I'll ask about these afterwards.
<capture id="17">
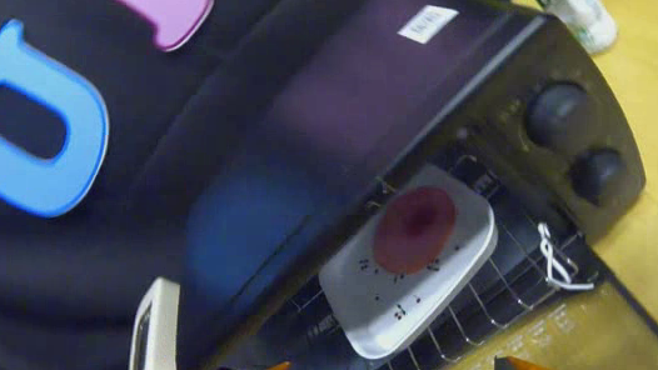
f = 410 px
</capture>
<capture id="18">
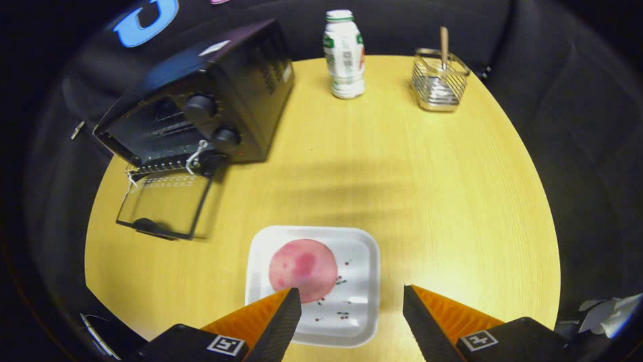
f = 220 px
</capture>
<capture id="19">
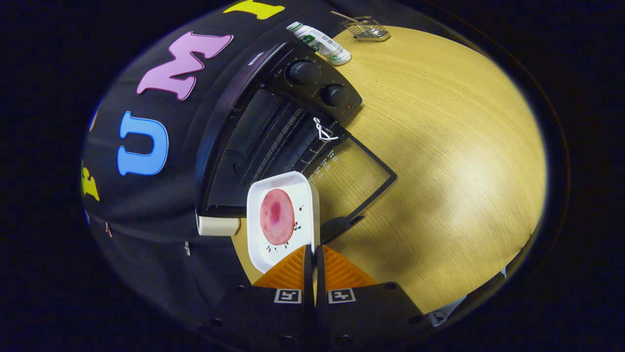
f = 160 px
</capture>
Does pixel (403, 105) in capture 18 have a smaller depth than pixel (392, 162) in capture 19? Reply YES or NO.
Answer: NO.
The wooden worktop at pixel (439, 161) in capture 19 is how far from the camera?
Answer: 16.8 cm.
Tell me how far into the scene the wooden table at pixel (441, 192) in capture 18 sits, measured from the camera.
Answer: 25.1 cm.
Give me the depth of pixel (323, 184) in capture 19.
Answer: 28.7 cm.
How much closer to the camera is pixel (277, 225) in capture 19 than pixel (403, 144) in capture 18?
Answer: 10.9 cm.
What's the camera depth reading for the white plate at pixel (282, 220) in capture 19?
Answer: 19.1 cm.
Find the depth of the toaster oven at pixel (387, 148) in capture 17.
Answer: 17.9 cm.
